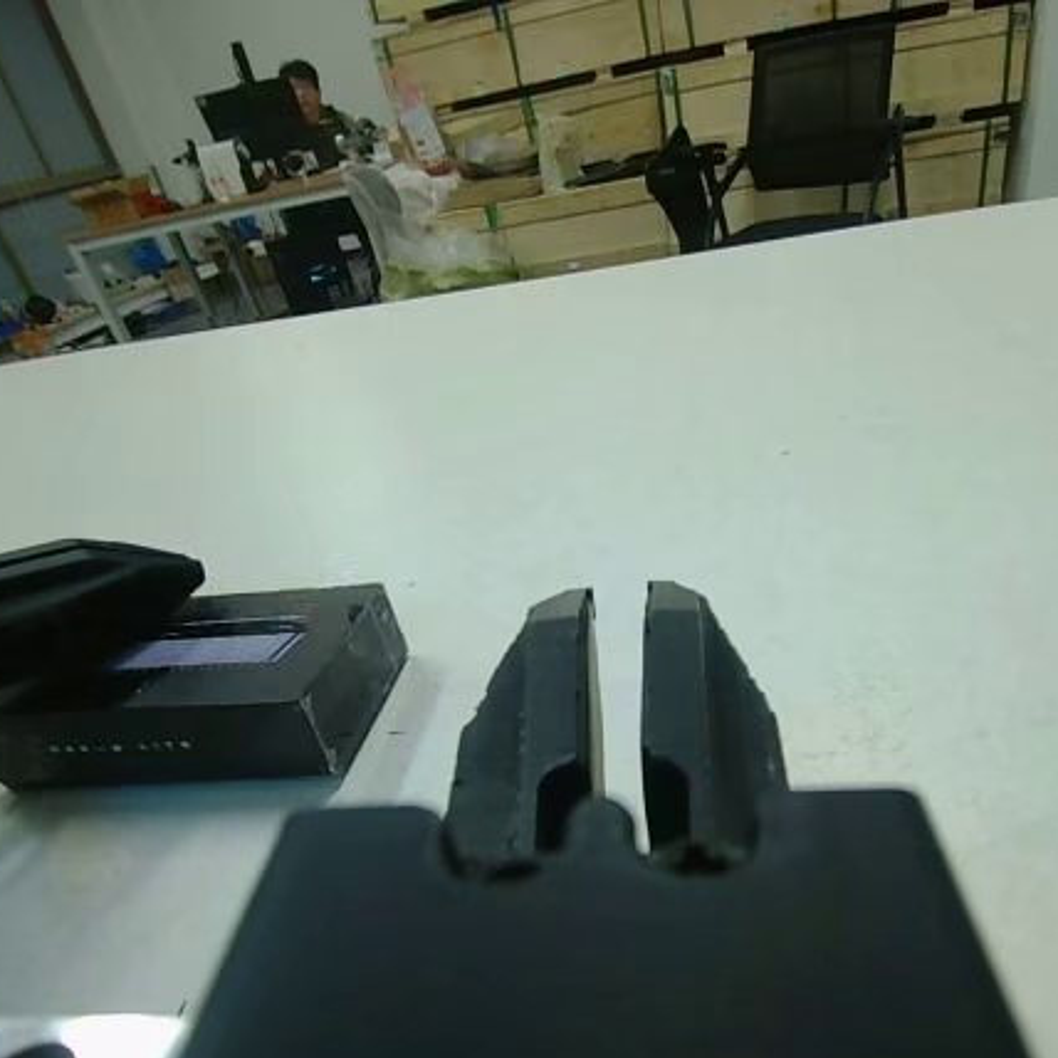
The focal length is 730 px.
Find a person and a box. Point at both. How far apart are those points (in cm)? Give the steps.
Person: at (302, 85), depth ≈ 306.5 cm
Box: at (179, 695), depth ≈ 18.4 cm
Gap across the image ≈ 264.0 cm
Depth gap = 306.5 − 18.4 = 288.1 cm
Distance = √(gap across the image² + depth gap²) = √(264.0² + 288.1²) = 390.8 cm
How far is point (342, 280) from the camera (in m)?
3.38
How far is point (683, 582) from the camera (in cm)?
23.6
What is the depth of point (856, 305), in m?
0.43
